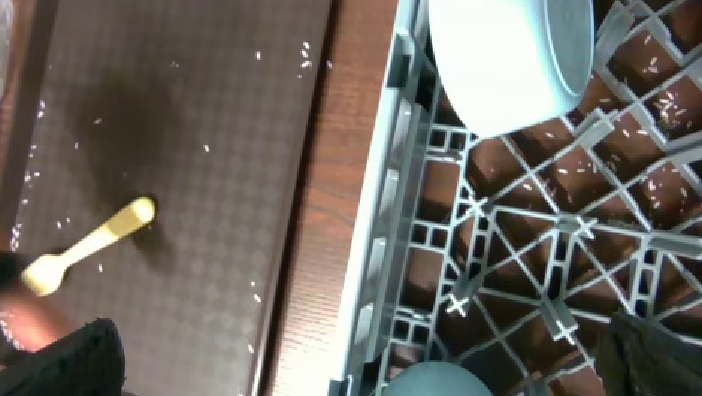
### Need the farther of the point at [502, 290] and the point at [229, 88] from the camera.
point at [229, 88]

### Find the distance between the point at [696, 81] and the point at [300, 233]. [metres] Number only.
0.280

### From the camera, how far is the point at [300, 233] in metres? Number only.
0.377

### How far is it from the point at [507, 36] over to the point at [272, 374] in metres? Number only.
0.299

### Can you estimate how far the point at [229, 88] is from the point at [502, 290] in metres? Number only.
0.261

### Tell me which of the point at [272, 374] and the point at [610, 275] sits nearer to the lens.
point at [610, 275]

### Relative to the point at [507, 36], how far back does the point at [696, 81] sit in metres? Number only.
0.076

